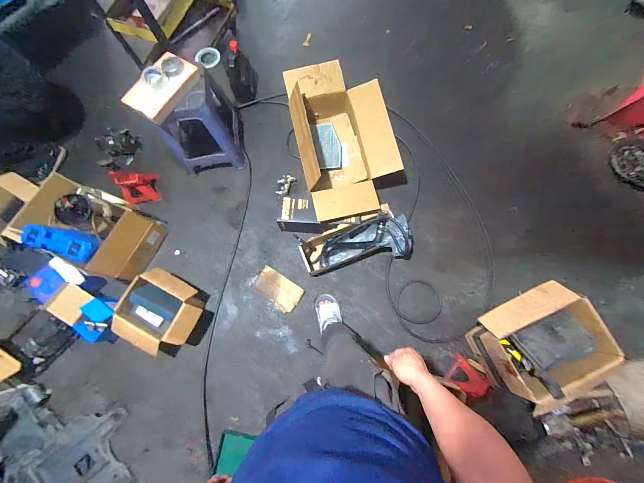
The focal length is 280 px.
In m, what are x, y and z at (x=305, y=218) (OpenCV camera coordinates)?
(-0.087, -0.119, 1.468)

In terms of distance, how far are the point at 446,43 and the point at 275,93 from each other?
131.9cm

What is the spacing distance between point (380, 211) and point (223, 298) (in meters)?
0.968

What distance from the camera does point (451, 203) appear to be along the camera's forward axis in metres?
1.580

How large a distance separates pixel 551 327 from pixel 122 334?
193.0cm

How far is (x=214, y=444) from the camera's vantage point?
1.337 m

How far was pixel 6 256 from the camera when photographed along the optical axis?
1.605 meters

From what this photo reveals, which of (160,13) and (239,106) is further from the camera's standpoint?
(239,106)

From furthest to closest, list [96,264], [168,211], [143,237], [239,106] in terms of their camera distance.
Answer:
[239,106], [168,211], [143,237], [96,264]

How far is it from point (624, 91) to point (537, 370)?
2018mm

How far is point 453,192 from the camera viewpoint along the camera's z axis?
158.8cm

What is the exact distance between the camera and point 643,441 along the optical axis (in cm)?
124.8

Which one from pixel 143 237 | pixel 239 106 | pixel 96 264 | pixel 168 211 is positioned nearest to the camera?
pixel 96 264

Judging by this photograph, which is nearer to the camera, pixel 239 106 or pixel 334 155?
pixel 334 155

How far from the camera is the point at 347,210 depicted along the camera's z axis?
1451 mm

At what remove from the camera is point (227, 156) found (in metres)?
1.682

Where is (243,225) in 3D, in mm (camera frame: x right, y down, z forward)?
(-460, -92, 1624)

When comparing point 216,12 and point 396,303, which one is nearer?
point 396,303

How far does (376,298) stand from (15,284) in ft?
6.547

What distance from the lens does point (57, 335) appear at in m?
1.394

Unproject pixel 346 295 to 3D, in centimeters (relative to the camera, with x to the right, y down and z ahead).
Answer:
(13.2, 29.3, 149.6)

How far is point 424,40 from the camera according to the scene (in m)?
2.054

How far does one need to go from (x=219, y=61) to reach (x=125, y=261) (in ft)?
4.182
